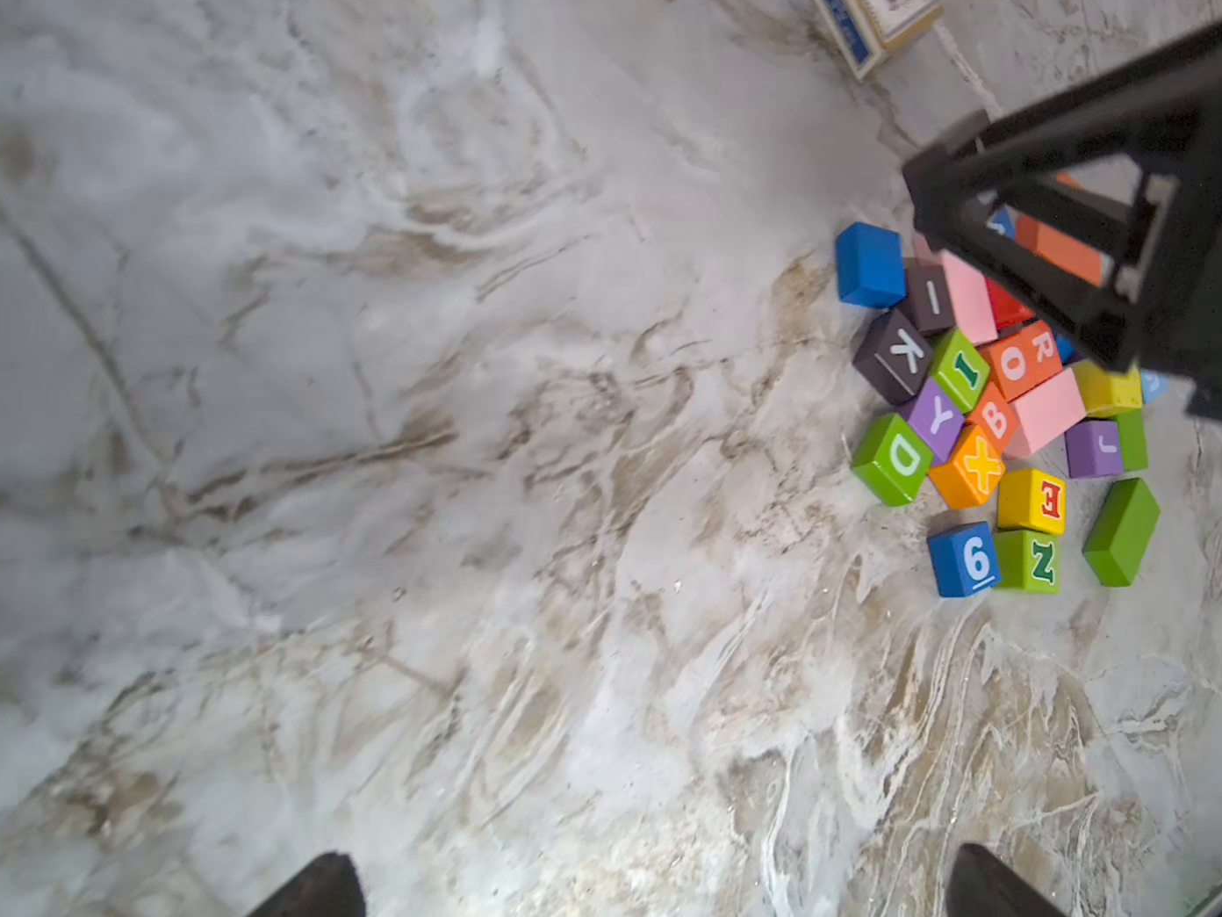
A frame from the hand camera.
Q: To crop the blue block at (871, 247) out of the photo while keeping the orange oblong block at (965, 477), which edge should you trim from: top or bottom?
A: Top
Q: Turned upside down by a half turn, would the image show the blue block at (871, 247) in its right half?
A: No
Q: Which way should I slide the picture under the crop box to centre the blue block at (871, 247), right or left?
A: Left
